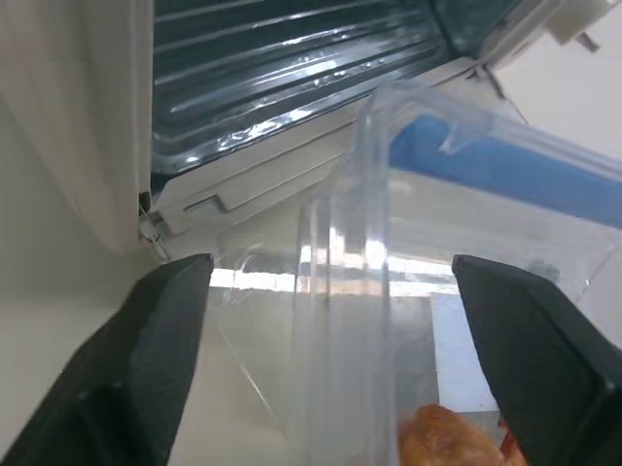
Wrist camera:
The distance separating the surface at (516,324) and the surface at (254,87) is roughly 142 millimetres.
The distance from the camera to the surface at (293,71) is 180 millimetres.
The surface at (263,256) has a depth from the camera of 169 millimetres.
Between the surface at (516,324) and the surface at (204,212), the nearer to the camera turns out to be the surface at (516,324).
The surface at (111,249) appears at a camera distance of 146 millimetres.
